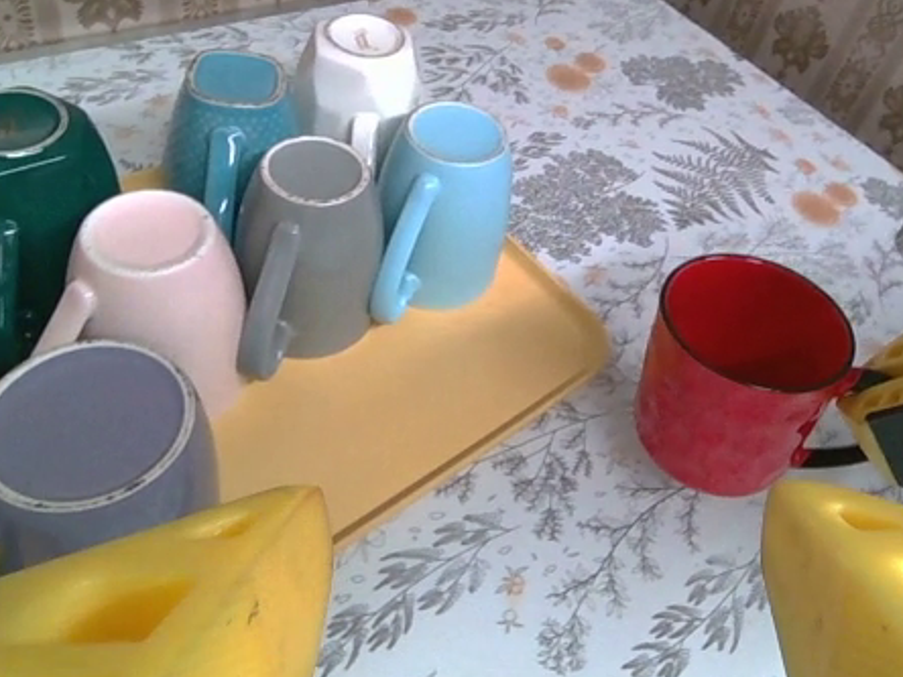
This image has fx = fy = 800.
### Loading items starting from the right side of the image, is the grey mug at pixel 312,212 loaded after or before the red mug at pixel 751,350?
after

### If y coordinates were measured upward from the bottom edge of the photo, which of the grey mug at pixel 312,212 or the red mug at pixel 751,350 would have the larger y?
the grey mug

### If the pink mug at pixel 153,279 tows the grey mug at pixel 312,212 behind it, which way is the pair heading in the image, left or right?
left

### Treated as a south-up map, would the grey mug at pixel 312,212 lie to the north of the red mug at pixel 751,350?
no

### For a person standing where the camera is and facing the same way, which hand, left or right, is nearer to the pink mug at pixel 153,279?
left

